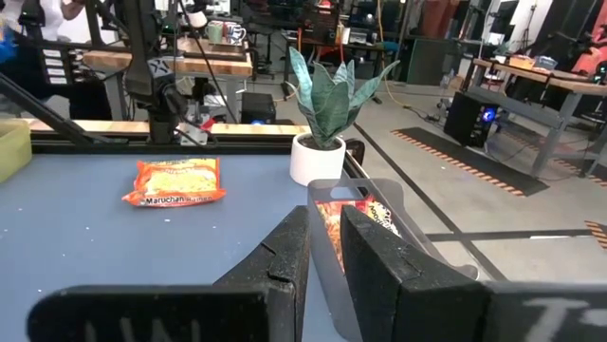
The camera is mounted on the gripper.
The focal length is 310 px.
1. Given that the yellow plastic bin seen at [15, 142] won't move, must the packet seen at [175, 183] go left or right to reach it? Return JSON.
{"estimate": "left"}
2. From this view, does the packet appear narrower than 20 cm? Return JSON.
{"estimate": true}
